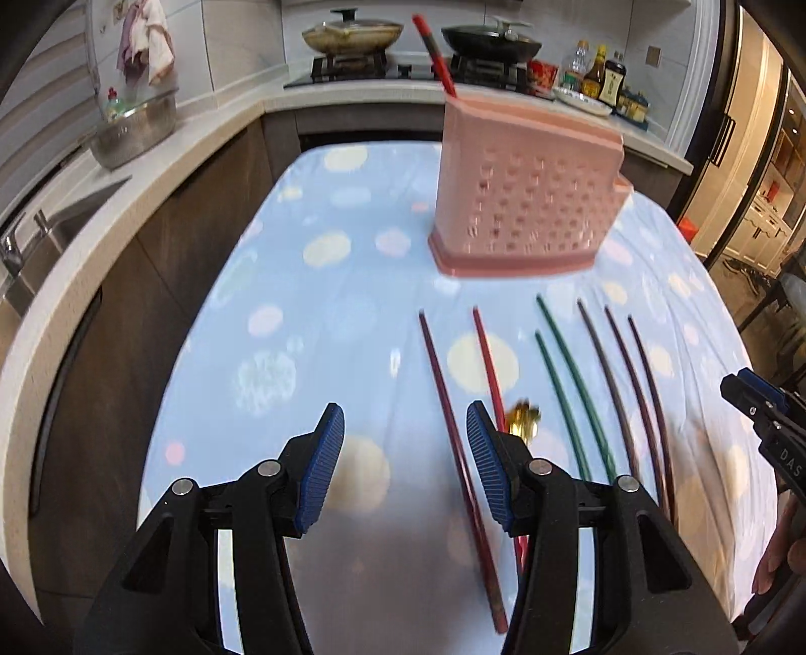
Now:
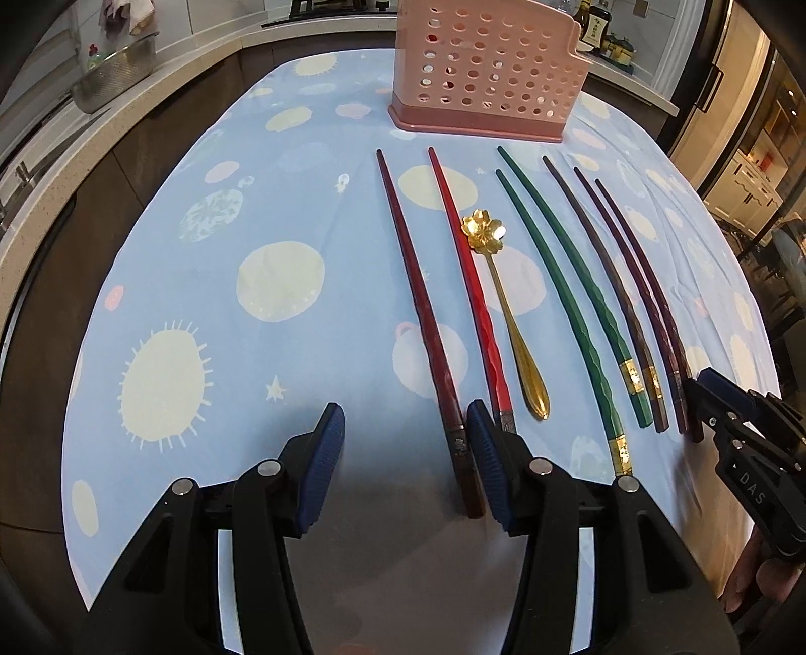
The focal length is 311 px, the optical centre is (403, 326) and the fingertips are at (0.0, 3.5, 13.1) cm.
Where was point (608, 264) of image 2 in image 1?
[625, 425]
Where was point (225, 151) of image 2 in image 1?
[263, 288]
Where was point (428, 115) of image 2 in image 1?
[472, 262]
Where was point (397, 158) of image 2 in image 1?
[444, 326]
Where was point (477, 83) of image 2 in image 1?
[523, 228]
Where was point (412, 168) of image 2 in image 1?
[459, 339]
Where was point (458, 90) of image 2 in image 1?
[504, 236]
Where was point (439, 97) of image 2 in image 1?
[484, 245]
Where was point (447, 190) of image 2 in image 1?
[492, 368]
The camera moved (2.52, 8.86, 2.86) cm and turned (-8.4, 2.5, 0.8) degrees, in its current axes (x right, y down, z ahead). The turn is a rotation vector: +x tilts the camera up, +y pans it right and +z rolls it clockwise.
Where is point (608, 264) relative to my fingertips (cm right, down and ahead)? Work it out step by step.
In image 1: (625, 425)
Lens distortion: too large to triangulate
Depth ≈ 17.5 cm
Right of the camera ≈ 14.0 cm
Down from the camera ≈ -4.3 cm
Offset = (right, down, depth) - fingertips = (14.0, -4.3, 17.5) - (0.0, 3.5, 13.1) = (14.0, -7.8, 4.4) cm
Between the fingers? no
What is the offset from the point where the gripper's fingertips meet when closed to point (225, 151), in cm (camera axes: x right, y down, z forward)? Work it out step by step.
In image 1: (263, 288)
Lens distortion: too large to triangulate
Depth ≈ 21.3 cm
Right of the camera ≈ -16.0 cm
Down from the camera ≈ -15.8 cm
Offset = (right, down, depth) - fingertips = (-16.0, -15.8, 21.3) - (0.0, 3.5, 13.1) = (-16.0, -19.3, 8.2) cm
Between the fingers? no
